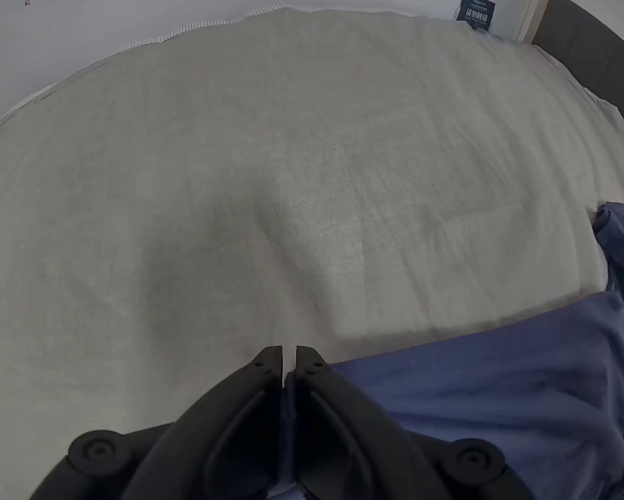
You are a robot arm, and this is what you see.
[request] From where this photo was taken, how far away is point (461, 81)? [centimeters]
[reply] ~28.5 cm.
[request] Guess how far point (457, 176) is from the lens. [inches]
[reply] ~7.9 in.
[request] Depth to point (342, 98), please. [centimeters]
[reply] ~23.8 cm.
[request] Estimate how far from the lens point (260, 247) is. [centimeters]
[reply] ~16.4 cm.
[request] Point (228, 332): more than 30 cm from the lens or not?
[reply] No.
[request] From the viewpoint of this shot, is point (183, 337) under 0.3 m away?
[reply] Yes.
